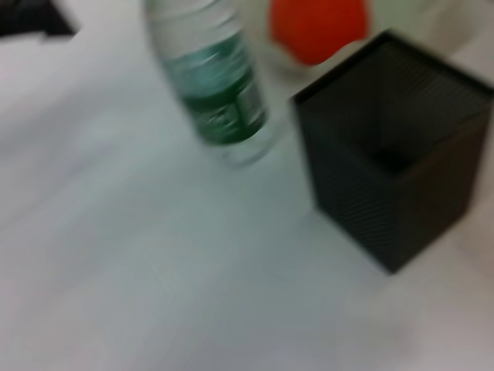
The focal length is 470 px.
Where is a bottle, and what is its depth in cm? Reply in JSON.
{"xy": [197, 42], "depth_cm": 28.1}
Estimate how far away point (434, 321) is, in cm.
27.1
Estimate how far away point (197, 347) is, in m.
0.29
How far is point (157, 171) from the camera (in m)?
0.38
